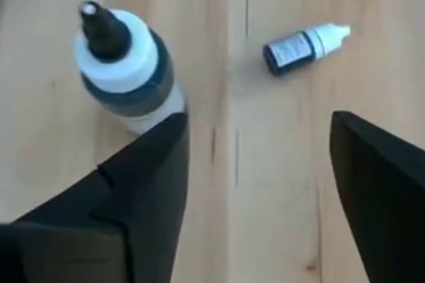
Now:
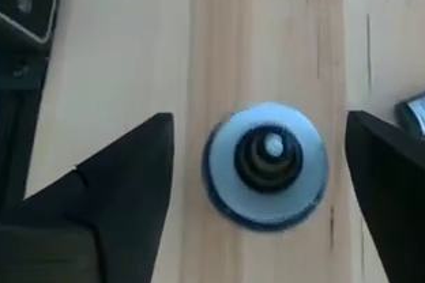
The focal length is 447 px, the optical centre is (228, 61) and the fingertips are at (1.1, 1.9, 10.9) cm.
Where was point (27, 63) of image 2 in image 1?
out of view
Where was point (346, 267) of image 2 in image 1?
[223, 175]
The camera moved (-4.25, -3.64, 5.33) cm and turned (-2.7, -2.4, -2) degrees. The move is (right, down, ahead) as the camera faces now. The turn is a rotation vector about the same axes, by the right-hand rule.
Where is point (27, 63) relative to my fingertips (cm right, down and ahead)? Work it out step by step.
In image 1: out of view, so can't triangulate
Estimated depth: about 20.6 cm
Right of the camera = (x - centre x) * depth / focal length = (27 - 228) * 20.6 / 447 = -9.3 cm
Down from the camera = (y - centre y) * depth / focal length = (63 - 61) * 20.6 / 447 = 0.1 cm
Offset = (right, down, depth) - fingertips = (-9.3, 0.1, 20.6) - (1.1, 1.9, 10.9) = (-10.4, -1.8, 9.7) cm
If I closed now, would that point be between the fingertips? no
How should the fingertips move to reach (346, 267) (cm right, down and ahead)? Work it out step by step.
In image 1: (223, 175)
Lens distortion: small
With the camera's turn undone = (223, 175) rotated by (2.7, 2.4, 2) degrees = (238, 153)
Parallax in y = 153 - 267 = -114 px
Pixels from centre = 153 - 61 = 92 px
Depth = (focal length * move down - pixels from centre * move ahead) / parallax = (447 * (-3.64) - 92 * 5.33) / (-114) = (-1627.08 - 490.36) / (-114) = -2117.44 / (-114) = 18.6 cm
Right of the camera = (x - centre x) * depth / focal length = (346 - 228) * 18.6 / 447 = 4.9 cm
Down from the camera = (y - centre y) * depth / focal length = (267 - 61) * 18.6 / 447 = 8.6 cm
Offset = (right, down, depth) - fingertips = (4.9, 8.6, 18.6) - (1.1, 1.9, 10.9) = (3.8, 6.7, 7.7) cm
If I closed now, would that point be between the fingertips? no
